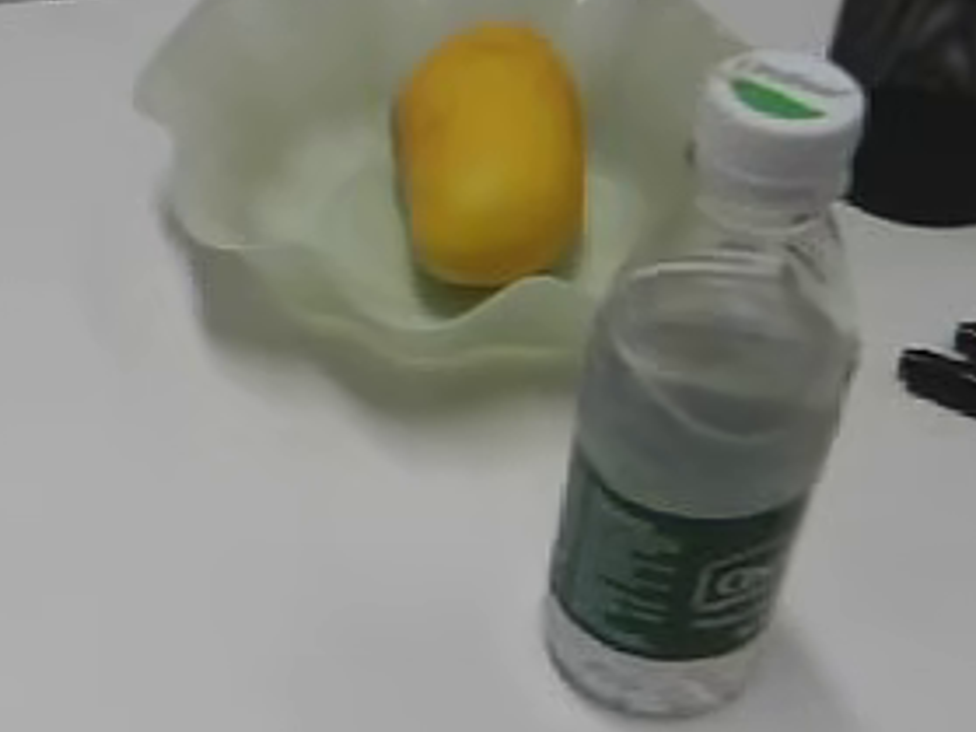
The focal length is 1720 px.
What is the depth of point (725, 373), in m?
0.367
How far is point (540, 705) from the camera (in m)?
0.448
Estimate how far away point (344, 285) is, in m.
0.511
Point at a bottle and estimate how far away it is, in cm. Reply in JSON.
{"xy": [722, 355], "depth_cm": 36.6}
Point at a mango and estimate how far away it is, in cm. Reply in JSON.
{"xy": [488, 124], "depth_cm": 54.6}
